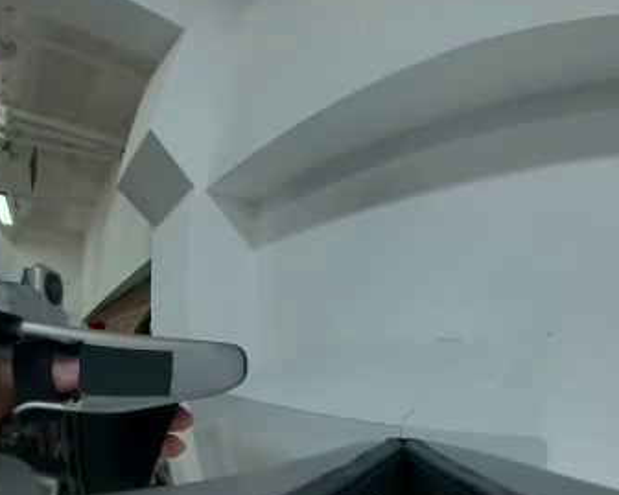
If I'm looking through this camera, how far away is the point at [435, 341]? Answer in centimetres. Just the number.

43.6

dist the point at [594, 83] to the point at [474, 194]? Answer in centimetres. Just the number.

32.0

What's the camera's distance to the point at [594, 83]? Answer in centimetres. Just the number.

30.5

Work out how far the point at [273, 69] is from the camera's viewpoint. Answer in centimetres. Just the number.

69.4

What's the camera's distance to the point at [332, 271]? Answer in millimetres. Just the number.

644

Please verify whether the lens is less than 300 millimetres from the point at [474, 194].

No.

